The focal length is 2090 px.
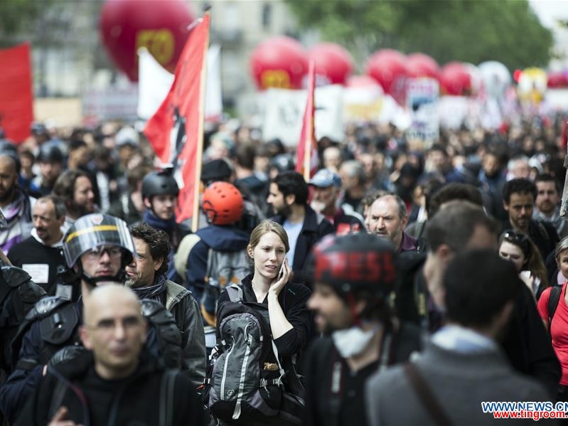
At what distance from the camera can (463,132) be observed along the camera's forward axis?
190 ft

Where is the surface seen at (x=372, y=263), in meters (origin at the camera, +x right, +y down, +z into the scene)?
(0.31, 0.17, 7.25)

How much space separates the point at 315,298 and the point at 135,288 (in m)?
4.08

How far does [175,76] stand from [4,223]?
4825mm

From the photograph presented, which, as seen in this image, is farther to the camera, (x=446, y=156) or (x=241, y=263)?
(x=446, y=156)

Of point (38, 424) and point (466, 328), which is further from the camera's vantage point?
point (38, 424)

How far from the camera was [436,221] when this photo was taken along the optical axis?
8159 mm

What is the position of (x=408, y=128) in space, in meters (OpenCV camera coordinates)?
(3.40, -2.31, 57.17)

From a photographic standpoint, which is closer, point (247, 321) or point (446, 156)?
point (247, 321)

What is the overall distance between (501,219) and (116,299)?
13.8 metres

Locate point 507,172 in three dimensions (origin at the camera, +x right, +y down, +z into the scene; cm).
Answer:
(298, -54, 2786)

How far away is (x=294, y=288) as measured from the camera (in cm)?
1183

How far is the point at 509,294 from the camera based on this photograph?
22.5 feet

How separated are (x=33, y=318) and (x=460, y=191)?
267 centimetres

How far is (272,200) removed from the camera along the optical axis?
1636 cm

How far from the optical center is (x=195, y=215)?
17.5 meters

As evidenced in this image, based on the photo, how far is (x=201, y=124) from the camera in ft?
64.1

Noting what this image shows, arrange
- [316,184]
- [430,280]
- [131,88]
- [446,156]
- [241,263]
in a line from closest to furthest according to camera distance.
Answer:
[430,280] → [241,263] → [316,184] → [446,156] → [131,88]

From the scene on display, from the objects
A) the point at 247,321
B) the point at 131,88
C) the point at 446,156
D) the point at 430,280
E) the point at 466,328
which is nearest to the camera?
the point at 466,328

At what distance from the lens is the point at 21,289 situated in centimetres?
1067

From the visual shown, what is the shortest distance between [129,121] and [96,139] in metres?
25.0

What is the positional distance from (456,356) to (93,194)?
13.4m

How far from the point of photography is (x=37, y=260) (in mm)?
15234
